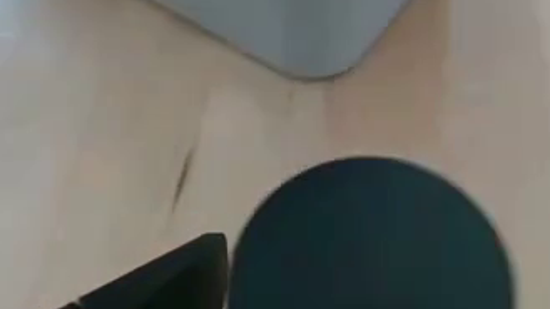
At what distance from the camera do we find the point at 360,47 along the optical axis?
0.217 metres

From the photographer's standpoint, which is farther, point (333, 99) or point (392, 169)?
point (333, 99)

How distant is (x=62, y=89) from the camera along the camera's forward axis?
0.240 metres

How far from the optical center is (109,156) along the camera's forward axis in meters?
0.221

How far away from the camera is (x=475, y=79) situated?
0.713 feet

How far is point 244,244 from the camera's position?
0.296 feet

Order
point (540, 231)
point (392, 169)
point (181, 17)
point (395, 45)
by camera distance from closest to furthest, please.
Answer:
1. point (392, 169)
2. point (540, 231)
3. point (395, 45)
4. point (181, 17)

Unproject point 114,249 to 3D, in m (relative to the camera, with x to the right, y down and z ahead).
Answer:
(-0.055, 0.034, 0.202)

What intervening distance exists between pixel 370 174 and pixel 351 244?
14 millimetres

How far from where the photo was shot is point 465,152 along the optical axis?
202 mm

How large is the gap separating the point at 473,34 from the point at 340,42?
0.218 ft

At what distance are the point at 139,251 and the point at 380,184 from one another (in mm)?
129

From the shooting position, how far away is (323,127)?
0.706 feet

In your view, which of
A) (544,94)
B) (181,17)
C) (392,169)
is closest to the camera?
(392,169)

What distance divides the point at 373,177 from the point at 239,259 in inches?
1.04

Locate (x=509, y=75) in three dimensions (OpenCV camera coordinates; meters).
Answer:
(0.098, -0.033, 0.216)

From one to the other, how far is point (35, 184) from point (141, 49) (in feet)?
0.231

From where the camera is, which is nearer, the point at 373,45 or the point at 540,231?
the point at 540,231

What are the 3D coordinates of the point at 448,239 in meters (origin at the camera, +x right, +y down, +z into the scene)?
(0.028, 0.014, 0.085)

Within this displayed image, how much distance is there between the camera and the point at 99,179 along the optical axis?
217 millimetres

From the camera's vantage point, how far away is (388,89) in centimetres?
22.0

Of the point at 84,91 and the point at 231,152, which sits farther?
the point at 84,91
